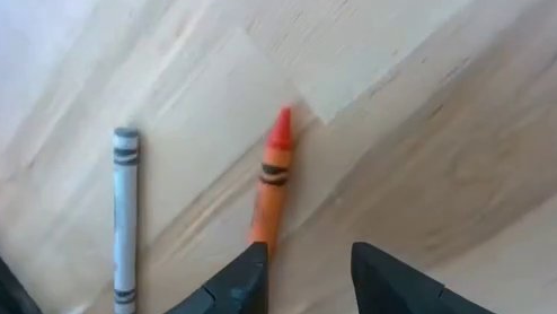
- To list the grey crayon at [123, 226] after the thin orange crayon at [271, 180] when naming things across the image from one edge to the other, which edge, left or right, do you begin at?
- Right.
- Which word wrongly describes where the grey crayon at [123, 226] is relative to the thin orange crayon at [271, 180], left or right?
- Right.
